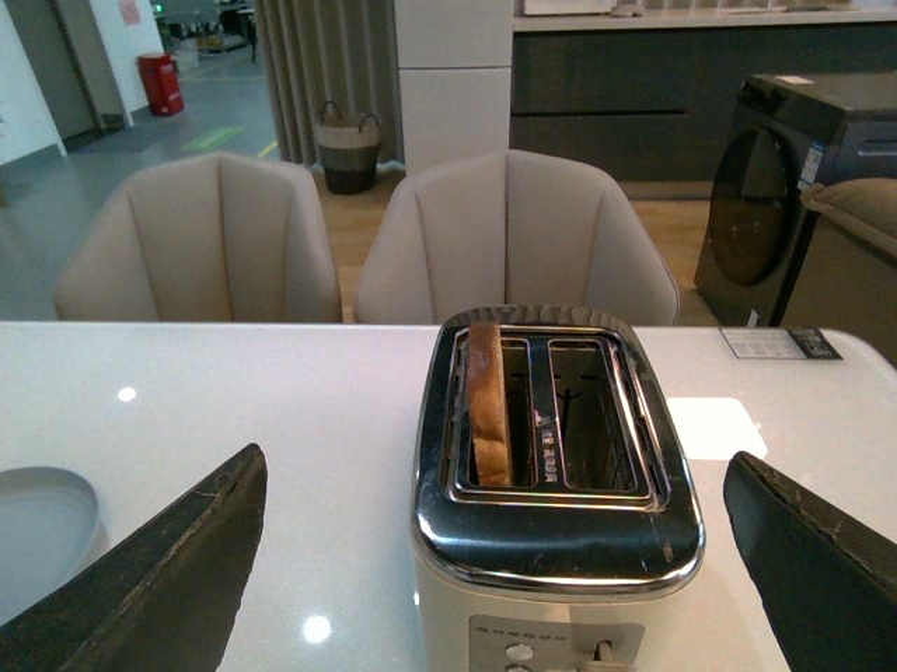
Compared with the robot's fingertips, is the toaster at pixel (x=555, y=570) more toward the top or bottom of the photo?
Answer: bottom
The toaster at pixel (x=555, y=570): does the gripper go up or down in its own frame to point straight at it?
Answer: down
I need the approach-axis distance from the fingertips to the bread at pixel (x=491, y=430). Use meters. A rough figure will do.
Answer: 0.16
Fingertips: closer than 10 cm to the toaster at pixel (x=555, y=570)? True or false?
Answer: false
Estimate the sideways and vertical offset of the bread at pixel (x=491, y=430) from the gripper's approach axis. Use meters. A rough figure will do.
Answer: right by 0.02 and down by 0.12
